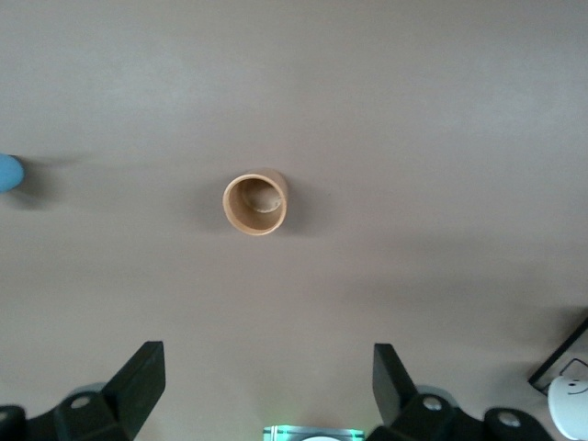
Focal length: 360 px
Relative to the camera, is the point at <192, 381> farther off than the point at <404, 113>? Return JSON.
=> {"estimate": true}
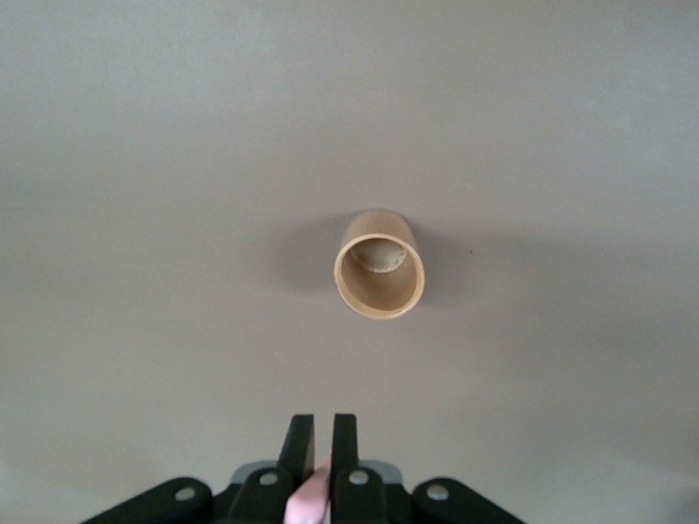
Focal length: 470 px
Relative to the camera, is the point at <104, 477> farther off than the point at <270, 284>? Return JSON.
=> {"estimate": true}
